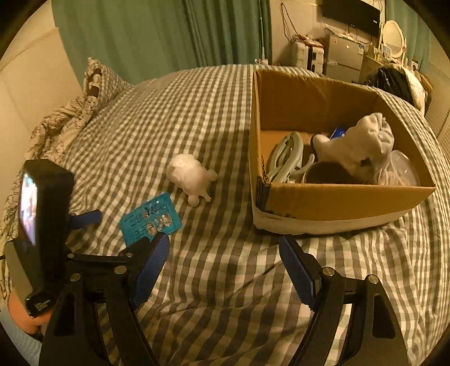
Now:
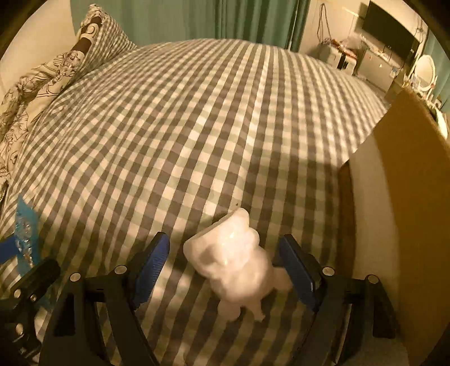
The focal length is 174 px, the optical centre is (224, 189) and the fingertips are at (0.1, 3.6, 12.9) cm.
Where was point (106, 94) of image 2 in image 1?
[122, 123]
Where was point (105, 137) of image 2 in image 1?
[128, 145]
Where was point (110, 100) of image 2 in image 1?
[125, 125]
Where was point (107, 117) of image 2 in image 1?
[126, 135]
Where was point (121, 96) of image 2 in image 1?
[132, 122]
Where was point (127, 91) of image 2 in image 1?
[135, 119]
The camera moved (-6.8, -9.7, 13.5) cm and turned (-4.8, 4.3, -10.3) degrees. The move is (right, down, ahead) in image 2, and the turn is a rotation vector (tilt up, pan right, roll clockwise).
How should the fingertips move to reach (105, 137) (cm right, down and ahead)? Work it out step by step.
Same point in image 1: (128, 145)
Lens distortion: too large to triangulate
Estimated depth ≈ 16.0 cm
Right of the camera ≈ -13.8 cm
Down from the camera ≈ -5.9 cm
From the fingertips = (right, down, depth) - fingertips = (-13.8, -5.9, 16.0) - (0.1, 3.6, 12.9) = (-13.9, -9.5, 3.1) cm
Between the fingers? no
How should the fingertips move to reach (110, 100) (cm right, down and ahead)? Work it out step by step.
Same point in image 1: (125, 125)
Lens distortion: significant, but it mostly cancels in the depth
With the camera's turn undone = (125, 125) rotated by (4.8, -4.3, 10.3) degrees = (118, 85)
Parallax in y = 85 - 100 = -15 px
Pixels from centre = 85 - 189 = -104 px
Depth = (focal length * move down - pixels from centre * move ahead) / parallax = (174 * (-9.7) - (-104) * 13.5) / (-15) = (-1687.8 - (-1404)) / (-15) = -283.8 / (-15) = 18.9 cm
Right of the camera ≈ -16.5 cm
Down from the camera ≈ -12.9 cm
From the fingertips = (right, down, depth) - fingertips = (-16.5, -12.9, 18.9) - (0.1, 3.6, 12.9) = (-16.6, -16.5, 6.0) cm
Between the fingers? no
